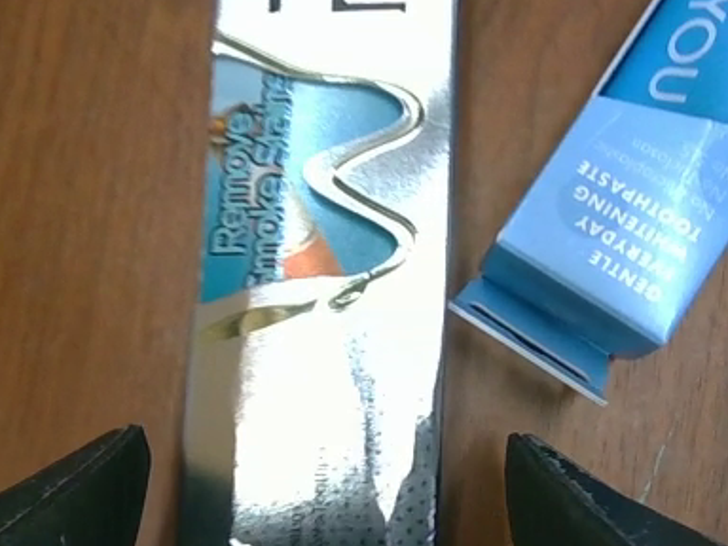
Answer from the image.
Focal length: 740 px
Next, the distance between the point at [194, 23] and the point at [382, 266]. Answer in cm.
Approximately 9.3 cm.
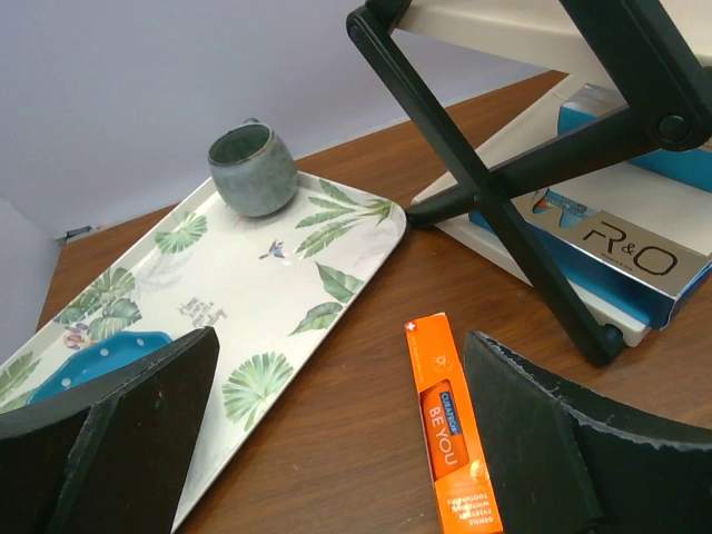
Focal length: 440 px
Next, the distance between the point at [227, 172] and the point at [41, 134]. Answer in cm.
Approximately 27.3 cm.
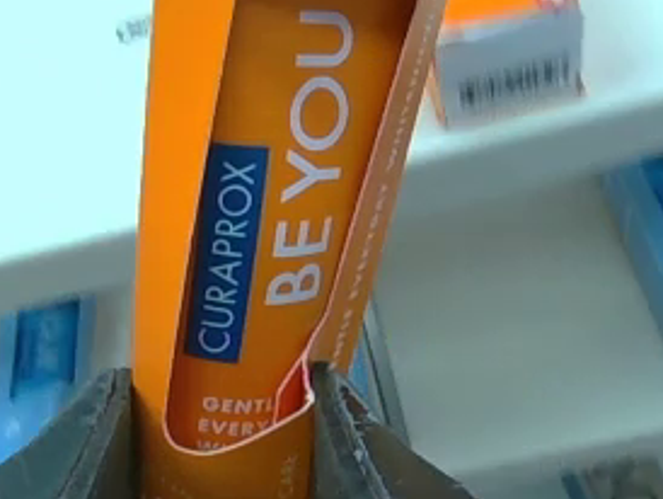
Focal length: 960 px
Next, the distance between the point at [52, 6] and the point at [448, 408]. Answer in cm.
Approximately 23.9 cm.
